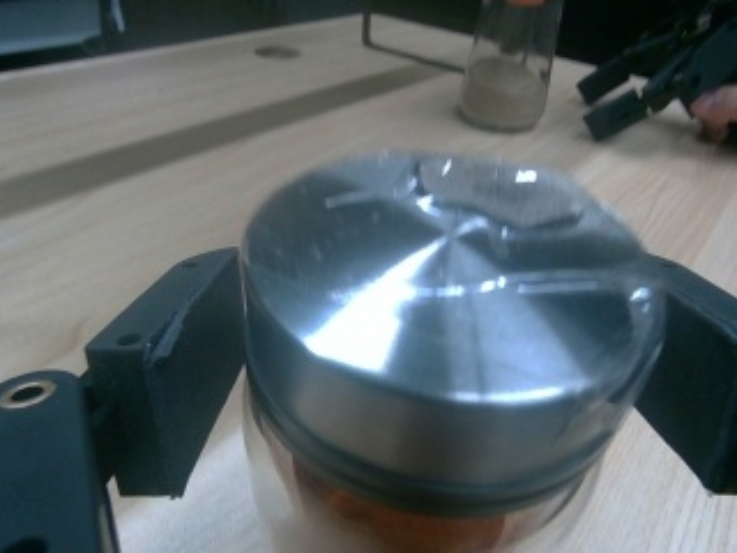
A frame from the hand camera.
From where the camera sits, does the spot at (61, 86) lie nearer than the spot at (712, 432)?
[1] No
[2] Yes
1
Quick one: depth of the spot at (259, 517)?
[1] 15.8 cm
[2] 22.9 cm
1
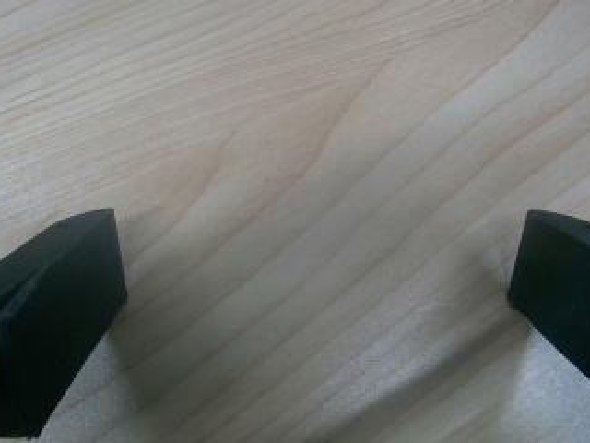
From where the camera sits, does the spot at (83, 35) lie nearer than the spot at (305, 244)?
[1] No
[2] Yes
1
Quick one: depth of the spot at (124, 323)?
[1] 11.1 cm
[2] 2.8 cm
[3] 5.6 cm
[4] 1.4 cm
1
